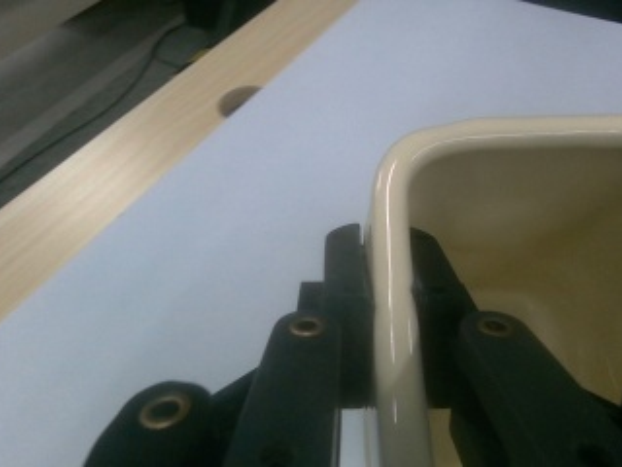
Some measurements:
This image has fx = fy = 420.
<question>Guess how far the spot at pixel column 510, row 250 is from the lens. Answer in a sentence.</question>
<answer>That's 118 mm.</answer>
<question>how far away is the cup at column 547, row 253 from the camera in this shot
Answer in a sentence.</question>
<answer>I'd estimate 115 mm.</answer>
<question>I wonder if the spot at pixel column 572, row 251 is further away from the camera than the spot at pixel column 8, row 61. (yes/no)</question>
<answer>no</answer>
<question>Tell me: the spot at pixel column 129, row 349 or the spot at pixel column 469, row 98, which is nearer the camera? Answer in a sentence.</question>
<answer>I'd say the spot at pixel column 129, row 349.</answer>
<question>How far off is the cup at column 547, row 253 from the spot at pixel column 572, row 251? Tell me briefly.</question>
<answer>Best guess: 8 mm.</answer>
